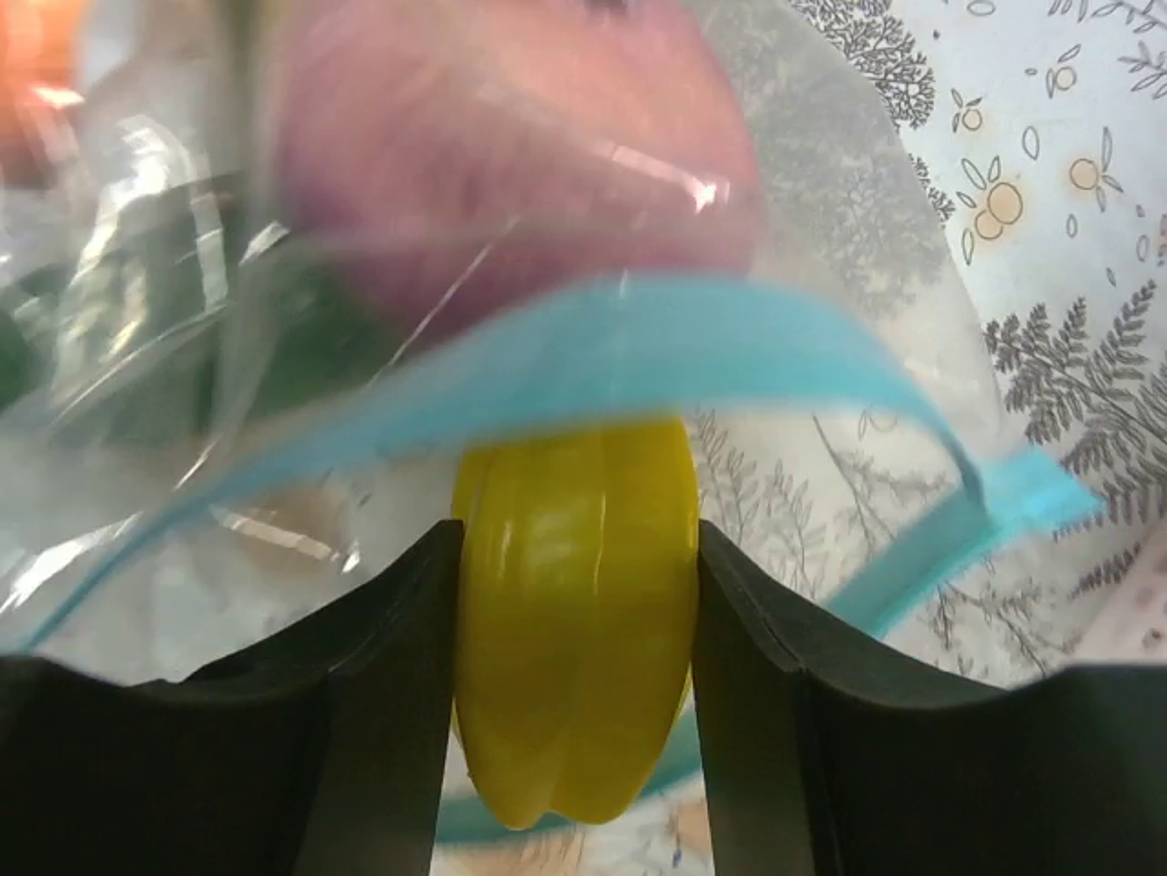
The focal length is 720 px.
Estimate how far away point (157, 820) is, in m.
0.04
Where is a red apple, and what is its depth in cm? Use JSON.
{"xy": [493, 150], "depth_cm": 16.3}
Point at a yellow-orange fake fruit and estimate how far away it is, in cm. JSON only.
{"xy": [577, 606], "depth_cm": 12.3}
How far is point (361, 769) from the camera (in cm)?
7.4
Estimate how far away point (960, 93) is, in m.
0.19
